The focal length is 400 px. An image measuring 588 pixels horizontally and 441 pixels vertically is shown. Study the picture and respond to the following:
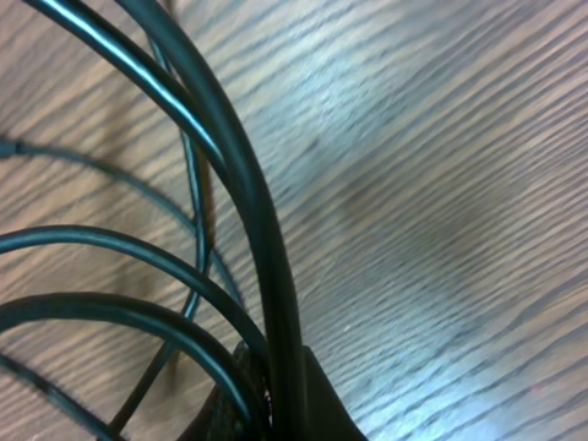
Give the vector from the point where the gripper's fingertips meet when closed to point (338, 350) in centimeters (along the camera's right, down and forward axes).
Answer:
(2.0, 1.8, 6.4)

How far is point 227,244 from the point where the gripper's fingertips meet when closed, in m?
0.07

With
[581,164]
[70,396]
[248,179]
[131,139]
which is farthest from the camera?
[70,396]

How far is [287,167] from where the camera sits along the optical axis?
151 mm

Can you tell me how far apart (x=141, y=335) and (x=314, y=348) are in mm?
74

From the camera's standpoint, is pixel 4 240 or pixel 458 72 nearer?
pixel 458 72

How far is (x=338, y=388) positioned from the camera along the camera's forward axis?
0.529 ft

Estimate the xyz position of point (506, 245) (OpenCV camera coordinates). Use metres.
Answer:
(0.077, 0.009, 0.145)

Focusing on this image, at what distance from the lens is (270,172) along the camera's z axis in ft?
0.50

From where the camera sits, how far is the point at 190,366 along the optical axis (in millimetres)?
169

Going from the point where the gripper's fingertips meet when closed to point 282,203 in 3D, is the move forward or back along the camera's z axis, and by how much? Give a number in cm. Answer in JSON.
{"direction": "forward", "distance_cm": 5.8}

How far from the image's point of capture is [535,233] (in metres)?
0.14

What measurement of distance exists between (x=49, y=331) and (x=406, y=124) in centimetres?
17.5

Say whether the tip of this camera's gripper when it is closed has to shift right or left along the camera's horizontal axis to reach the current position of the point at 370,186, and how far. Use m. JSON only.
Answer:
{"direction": "right", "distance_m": 0.030}

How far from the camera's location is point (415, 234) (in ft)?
0.49

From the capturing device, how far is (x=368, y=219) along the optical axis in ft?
0.49

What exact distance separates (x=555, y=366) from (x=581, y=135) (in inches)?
3.32

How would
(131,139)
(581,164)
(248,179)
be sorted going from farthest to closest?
(131,139) > (581,164) > (248,179)

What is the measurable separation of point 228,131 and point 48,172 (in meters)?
0.14

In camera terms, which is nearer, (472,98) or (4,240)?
(472,98)

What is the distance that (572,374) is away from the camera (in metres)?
0.15

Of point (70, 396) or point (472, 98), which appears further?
point (70, 396)

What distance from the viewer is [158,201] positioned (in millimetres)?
160

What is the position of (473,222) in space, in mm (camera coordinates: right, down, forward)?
(65, 1, 145)

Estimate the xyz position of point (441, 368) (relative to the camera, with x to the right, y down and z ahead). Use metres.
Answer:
(0.057, 0.057, 0.154)

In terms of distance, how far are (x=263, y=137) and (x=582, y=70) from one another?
4.37 inches

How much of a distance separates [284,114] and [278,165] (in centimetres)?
1.9
